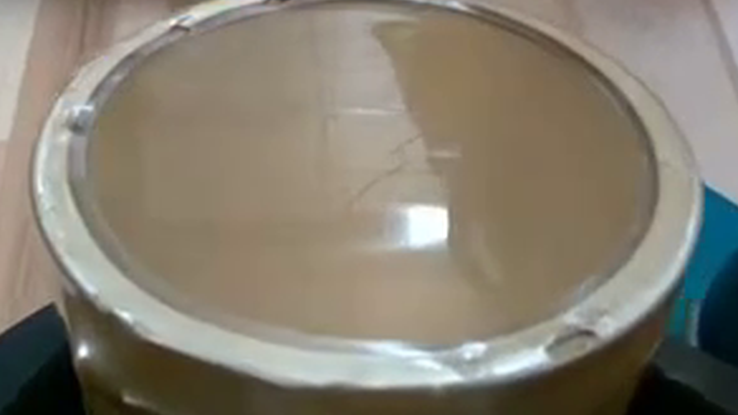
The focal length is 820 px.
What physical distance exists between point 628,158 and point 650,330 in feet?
0.062

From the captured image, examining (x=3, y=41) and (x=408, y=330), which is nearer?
(x=408, y=330)

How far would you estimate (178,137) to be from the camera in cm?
8.7

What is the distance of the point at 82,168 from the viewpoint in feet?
0.258

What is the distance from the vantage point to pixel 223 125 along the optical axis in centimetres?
8.9

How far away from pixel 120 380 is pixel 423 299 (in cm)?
2.8

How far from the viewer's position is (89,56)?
0.253m

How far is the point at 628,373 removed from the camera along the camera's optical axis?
0.251ft

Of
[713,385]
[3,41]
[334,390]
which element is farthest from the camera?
[3,41]

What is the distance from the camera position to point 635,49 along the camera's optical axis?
0.267m

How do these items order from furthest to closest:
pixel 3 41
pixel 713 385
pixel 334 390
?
pixel 3 41, pixel 713 385, pixel 334 390

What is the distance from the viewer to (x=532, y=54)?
0.098 metres

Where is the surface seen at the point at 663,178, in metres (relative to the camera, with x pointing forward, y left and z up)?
(0.083, -0.028, 0.003)

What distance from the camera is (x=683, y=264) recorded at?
7.7 cm

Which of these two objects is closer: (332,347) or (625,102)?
(332,347)

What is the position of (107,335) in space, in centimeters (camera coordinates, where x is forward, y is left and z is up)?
(6.8, 2.2, -1.1)

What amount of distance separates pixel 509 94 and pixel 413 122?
0.038 feet

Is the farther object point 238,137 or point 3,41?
point 3,41

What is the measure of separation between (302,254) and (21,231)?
16.4 cm

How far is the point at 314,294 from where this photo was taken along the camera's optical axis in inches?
3.01

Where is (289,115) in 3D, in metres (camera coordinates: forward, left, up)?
(0.091, 0.009, 0.010)

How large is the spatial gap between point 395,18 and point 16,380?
0.060 metres
